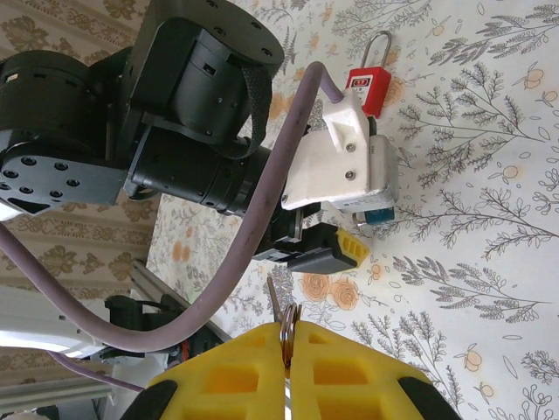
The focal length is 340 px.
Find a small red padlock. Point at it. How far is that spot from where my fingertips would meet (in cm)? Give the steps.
Where the fingertips would meet: at (286, 339), depth ≈ 9.3 cm
Small red padlock: at (369, 82), depth ≈ 32.5 cm
Forward = object depth - fingertip depth = 32.5 - 9.3 = 23.2 cm
Right of the fingertips ≈ 8.3 cm
Down from the fingertips ≈ -15.7 cm
Distance = sqrt(forward^2 + right^2 + down^2) = sqrt(23.2^2 + 8.3^2 + (-15.7)^2) = 29.2 cm
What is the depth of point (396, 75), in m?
0.327
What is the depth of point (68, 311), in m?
0.137
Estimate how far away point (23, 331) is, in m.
0.359
